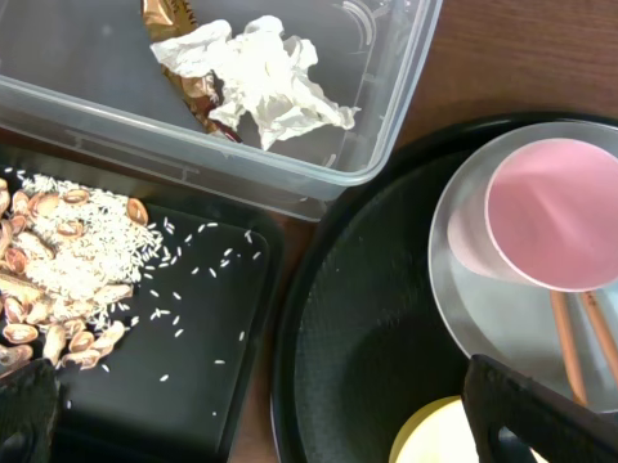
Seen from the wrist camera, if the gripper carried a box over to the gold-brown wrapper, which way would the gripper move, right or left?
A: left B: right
A
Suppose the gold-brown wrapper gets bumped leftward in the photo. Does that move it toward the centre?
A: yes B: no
B
